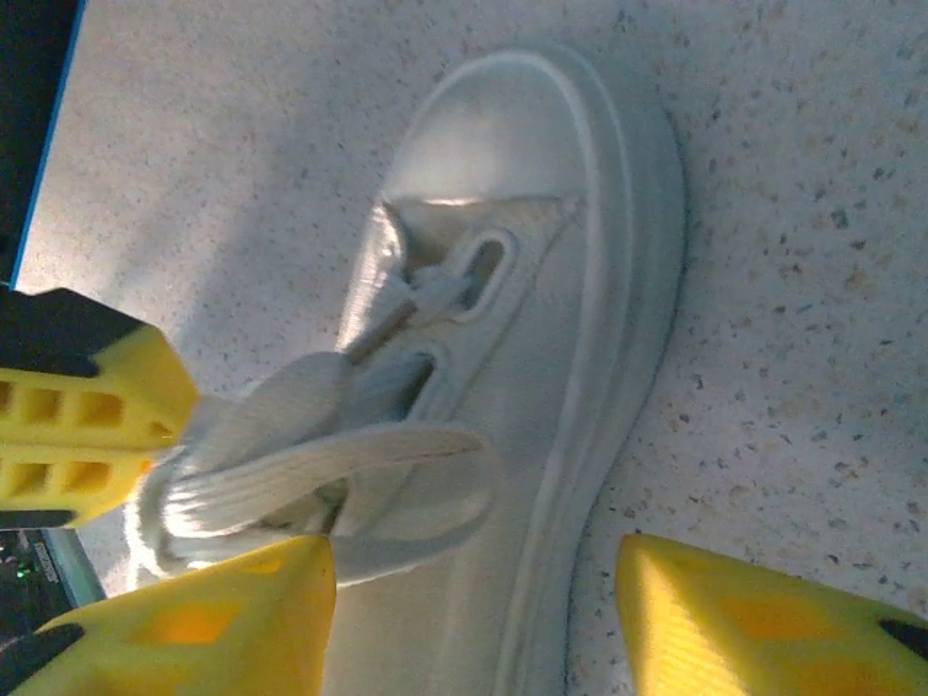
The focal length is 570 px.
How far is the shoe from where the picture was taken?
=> 12.5 centimeters
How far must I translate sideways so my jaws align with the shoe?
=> left by 0.5 centimeters
